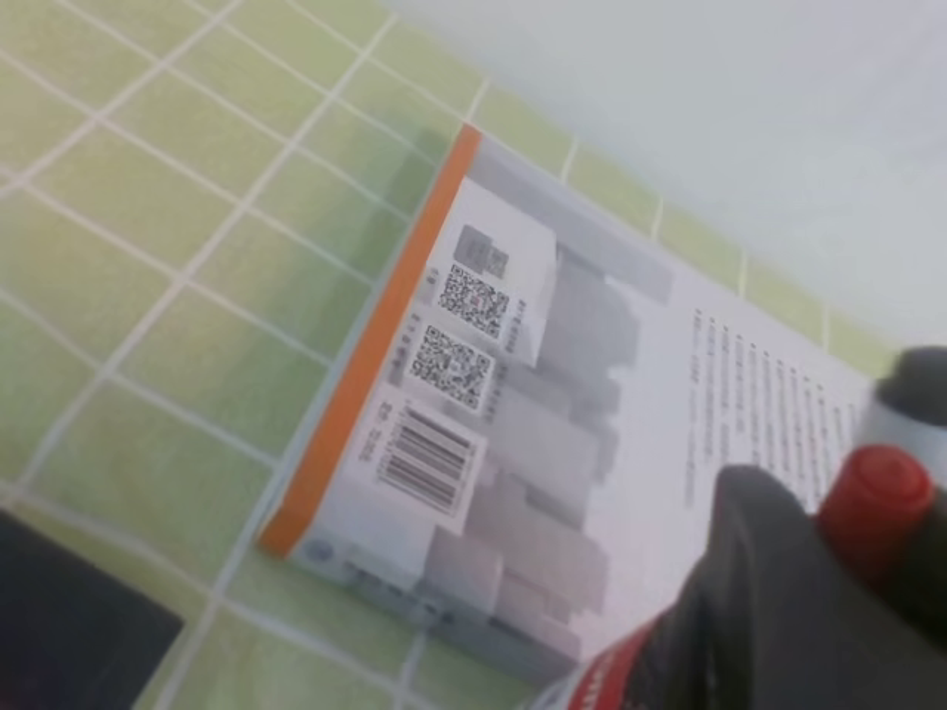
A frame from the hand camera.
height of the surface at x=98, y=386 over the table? It's 0.0 cm up.
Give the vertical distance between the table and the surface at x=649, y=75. It's 4.0 cm up.
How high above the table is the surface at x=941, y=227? Its height is 5.8 cm.
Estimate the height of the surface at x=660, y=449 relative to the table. It's 1.5 cm up.
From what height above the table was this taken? The camera is at 18.0 cm.
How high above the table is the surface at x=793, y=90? Its height is 6.9 cm.
